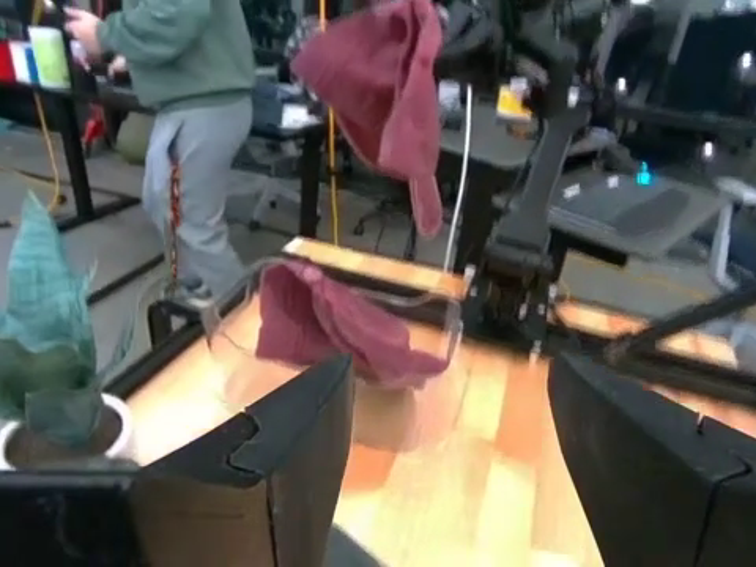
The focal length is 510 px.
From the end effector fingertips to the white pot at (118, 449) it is 37.9 centimetres.
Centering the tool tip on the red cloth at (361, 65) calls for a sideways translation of 3.9 centimetres to the left.
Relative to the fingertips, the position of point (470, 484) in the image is lower.
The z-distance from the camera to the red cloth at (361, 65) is 41.4 centimetres.
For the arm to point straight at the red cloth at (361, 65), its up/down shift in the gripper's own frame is 8.5 centimetres up.
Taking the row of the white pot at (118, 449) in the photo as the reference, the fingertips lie above it.
